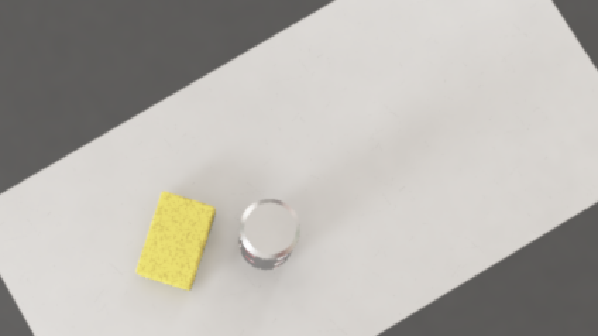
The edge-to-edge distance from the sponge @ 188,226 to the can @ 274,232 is 3.1 centimeters.
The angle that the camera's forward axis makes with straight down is 11°.
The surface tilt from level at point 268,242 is 0°.
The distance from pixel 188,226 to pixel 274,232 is 13.1 centimeters.
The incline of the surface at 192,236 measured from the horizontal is 0°.
